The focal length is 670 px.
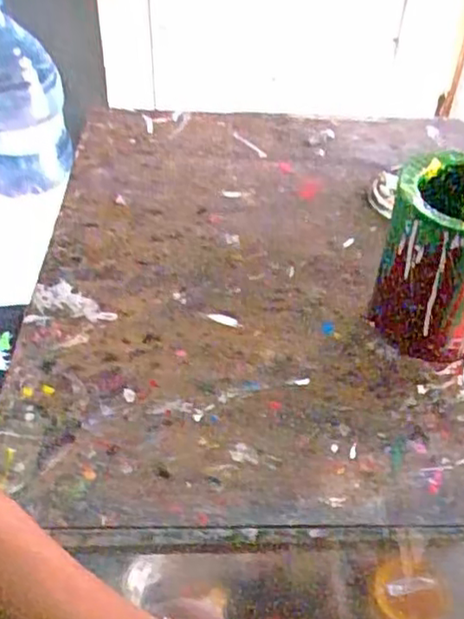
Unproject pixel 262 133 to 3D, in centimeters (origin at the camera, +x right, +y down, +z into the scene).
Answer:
(3.9, -21.4, 86.5)

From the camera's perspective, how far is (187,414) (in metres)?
0.532

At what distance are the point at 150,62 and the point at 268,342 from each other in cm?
190.5

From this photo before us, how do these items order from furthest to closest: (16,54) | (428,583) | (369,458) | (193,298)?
1. (16,54)
2. (193,298)
3. (369,458)
4. (428,583)

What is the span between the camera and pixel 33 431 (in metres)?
0.516

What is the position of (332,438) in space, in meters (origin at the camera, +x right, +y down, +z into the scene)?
(0.079, 0.102, 0.518)

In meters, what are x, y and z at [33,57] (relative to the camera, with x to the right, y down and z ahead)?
(-0.453, -0.570, 1.659)

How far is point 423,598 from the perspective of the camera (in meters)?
0.429

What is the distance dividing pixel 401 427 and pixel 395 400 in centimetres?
2.8

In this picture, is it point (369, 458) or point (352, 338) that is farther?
point (352, 338)

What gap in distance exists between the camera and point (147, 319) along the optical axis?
0.608 meters

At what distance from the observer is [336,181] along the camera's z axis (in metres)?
0.767

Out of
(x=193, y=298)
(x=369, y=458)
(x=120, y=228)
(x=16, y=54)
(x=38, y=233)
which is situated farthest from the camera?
(x=38, y=233)

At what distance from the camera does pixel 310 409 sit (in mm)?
539

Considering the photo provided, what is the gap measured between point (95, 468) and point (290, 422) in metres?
0.154

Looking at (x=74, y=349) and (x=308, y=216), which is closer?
(x=74, y=349)

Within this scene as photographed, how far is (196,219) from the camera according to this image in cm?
72.7

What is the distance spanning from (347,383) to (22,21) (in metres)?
1.418

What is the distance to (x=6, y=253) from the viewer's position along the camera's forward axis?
75.23 inches

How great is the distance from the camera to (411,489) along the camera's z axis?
0.482m

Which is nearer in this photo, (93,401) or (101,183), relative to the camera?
(93,401)

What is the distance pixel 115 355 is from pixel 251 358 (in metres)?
0.115

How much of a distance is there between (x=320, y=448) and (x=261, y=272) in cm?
21.1
